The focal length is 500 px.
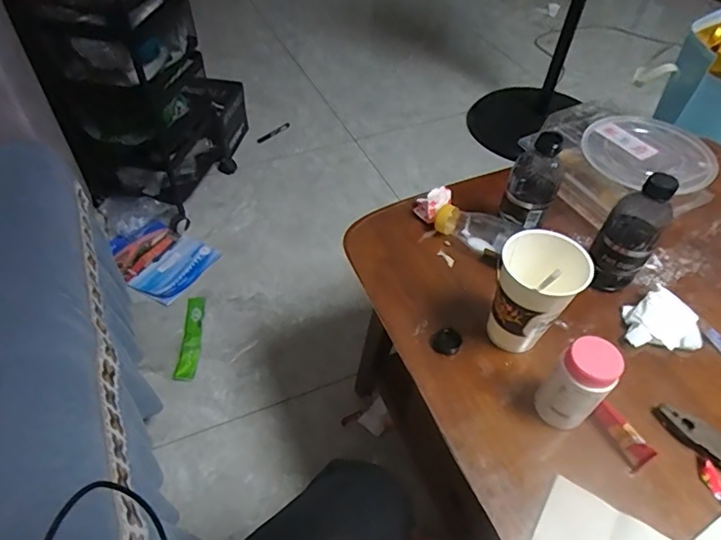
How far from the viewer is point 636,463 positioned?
0.501 meters

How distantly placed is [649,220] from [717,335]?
164 mm

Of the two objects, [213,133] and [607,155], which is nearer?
[607,155]

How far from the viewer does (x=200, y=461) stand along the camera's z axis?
0.919 metres

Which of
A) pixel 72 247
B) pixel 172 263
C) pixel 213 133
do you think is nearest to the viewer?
pixel 72 247

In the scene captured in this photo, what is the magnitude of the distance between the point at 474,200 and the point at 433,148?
2.701ft

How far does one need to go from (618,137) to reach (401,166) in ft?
2.946

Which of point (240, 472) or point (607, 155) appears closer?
point (607, 155)

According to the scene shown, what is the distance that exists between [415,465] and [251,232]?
75.7 centimetres

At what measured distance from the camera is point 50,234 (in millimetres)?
756

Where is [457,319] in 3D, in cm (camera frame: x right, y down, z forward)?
(11.8, 6.1, 61.6)

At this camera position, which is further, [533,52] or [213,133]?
[533,52]

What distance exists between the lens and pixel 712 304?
2.171 feet

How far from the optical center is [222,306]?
1.173m

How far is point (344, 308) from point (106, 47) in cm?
77.5

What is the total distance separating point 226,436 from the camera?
96.4cm

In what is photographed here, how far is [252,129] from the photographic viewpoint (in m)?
1.642

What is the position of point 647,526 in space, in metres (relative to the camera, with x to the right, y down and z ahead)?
(0.264, 0.238, 0.472)

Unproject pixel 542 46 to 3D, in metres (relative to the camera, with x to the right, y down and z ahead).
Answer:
(0.652, -0.805, 1.850)

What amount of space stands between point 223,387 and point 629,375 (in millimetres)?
759

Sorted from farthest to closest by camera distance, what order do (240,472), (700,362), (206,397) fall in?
(206,397)
(240,472)
(700,362)

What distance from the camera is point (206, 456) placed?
3.044ft

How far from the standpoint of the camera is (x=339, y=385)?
1031 millimetres
